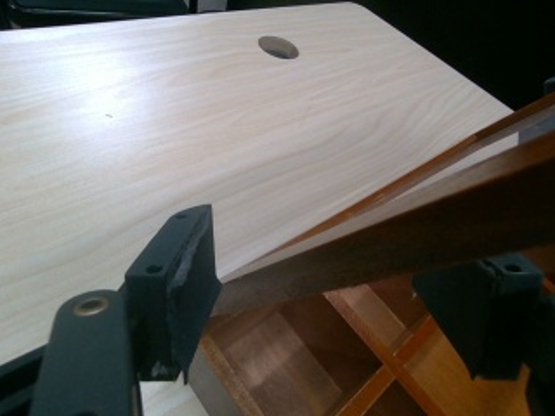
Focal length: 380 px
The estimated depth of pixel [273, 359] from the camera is 20.5 cm.
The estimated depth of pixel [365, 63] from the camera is 47.4 cm.
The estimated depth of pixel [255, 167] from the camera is 29.9 cm.
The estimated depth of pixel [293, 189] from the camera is 29.5 cm.
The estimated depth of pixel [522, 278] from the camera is 6.7 cm.
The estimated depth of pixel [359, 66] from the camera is 46.2 cm.
